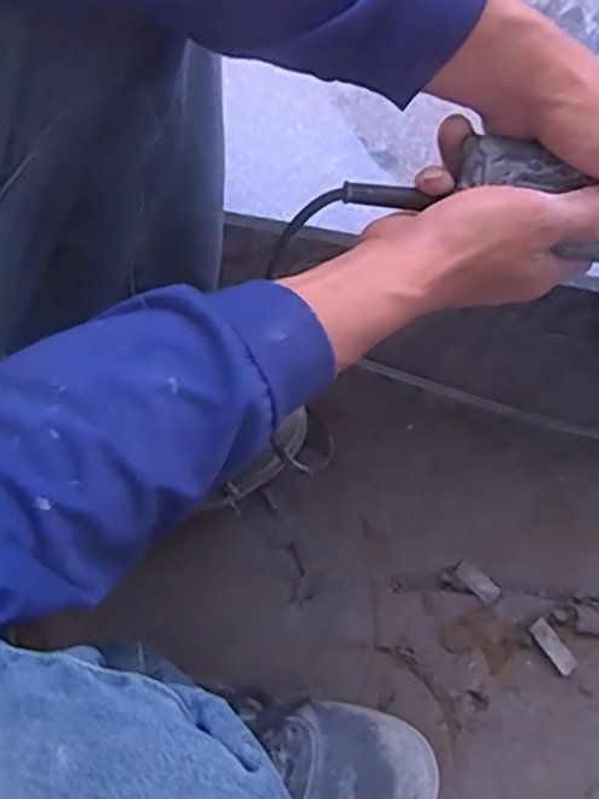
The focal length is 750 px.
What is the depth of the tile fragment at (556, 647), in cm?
61.1
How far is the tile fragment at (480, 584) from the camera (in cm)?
63.9
